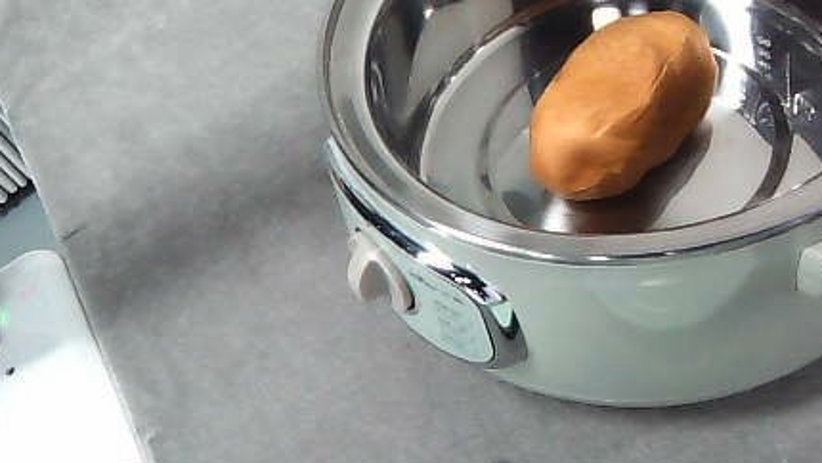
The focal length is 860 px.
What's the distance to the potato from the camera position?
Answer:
34.6 centimetres
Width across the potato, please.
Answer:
6.0 centimetres
